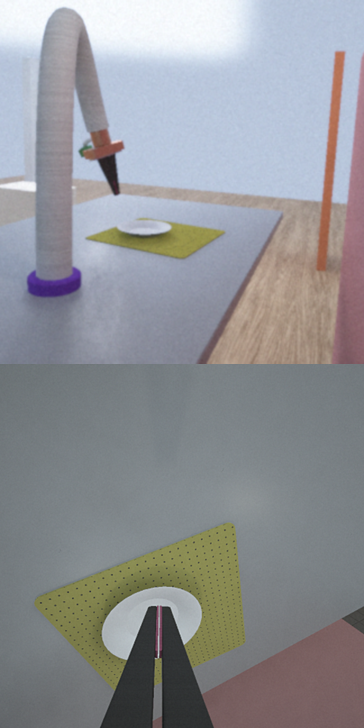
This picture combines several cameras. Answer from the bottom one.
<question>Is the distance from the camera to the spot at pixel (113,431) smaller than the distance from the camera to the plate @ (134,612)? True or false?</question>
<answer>True.</answer>
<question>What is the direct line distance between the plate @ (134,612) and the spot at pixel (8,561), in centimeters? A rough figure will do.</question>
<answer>16 centimeters or so.</answer>
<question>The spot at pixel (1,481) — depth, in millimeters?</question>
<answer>It's 138 millimeters away.</answer>
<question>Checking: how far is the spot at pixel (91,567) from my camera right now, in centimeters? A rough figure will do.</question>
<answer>Around 20 centimeters.</answer>
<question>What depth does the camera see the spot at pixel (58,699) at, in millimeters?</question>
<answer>About 276 millimeters.</answer>
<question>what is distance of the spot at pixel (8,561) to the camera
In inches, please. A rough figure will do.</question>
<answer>Maybe 7 inches.</answer>
